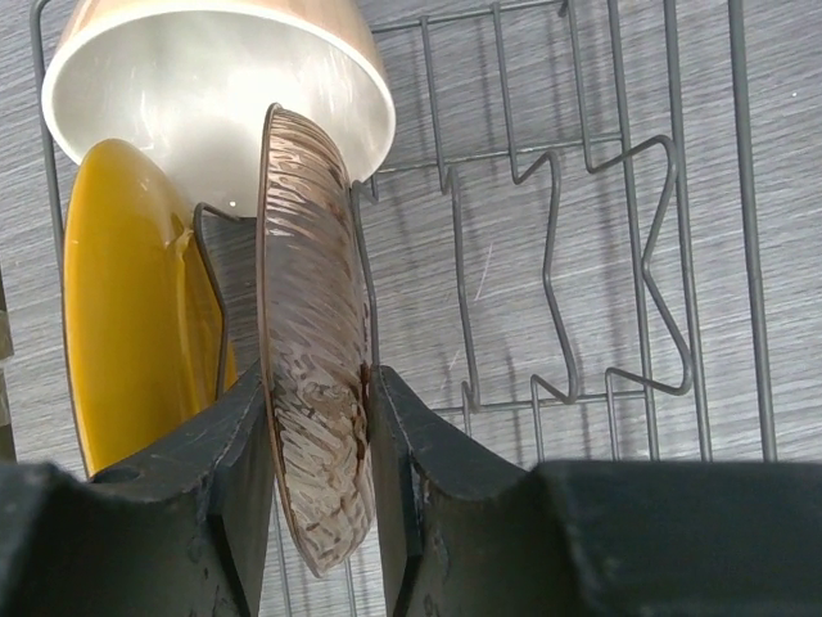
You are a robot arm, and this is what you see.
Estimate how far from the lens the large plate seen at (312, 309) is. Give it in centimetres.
Roughly 13.1 cm.

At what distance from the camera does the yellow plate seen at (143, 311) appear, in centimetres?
About 13.8 cm from the camera.

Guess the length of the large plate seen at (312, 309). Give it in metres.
Estimated 0.117 m.

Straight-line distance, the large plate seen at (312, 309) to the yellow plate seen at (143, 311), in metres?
Roughly 0.043 m.

